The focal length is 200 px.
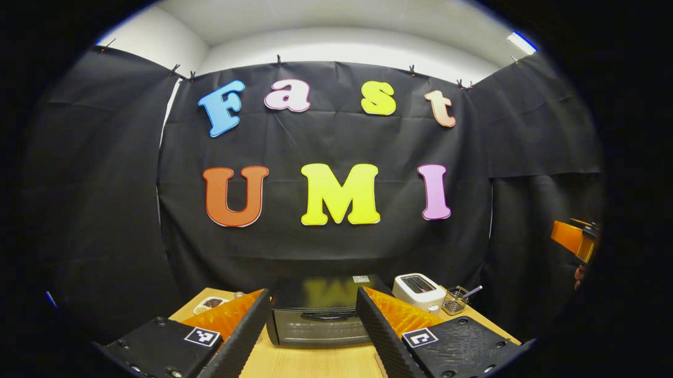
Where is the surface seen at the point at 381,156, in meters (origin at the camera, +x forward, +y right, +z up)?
(0.877, 0.207, 0.171)

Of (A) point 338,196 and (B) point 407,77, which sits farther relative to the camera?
(B) point 407,77

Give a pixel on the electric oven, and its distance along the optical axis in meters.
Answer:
(320, 317), 0.331 meters

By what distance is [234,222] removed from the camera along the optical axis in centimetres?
73.6

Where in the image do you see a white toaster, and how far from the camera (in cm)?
[418,291], 47.3 cm

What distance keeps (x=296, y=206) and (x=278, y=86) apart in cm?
69.9

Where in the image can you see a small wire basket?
(455,301)

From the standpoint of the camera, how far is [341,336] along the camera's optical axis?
365 mm

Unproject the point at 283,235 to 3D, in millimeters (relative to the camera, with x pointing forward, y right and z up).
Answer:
(759, -215, -215)

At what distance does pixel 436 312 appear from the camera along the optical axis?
1.301 feet

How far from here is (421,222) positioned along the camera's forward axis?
0.808m

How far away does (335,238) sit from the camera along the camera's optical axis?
780 mm

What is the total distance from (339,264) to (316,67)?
113.7 centimetres

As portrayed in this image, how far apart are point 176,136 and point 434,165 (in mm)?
1253

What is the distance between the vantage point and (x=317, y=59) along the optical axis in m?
0.907

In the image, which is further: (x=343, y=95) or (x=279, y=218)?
(x=343, y=95)

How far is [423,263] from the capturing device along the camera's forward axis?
0.799 metres

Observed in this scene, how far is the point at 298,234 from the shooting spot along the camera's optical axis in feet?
2.519

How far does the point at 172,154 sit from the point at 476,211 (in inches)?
60.29

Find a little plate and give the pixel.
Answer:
[211, 304]

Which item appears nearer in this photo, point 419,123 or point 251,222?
point 251,222
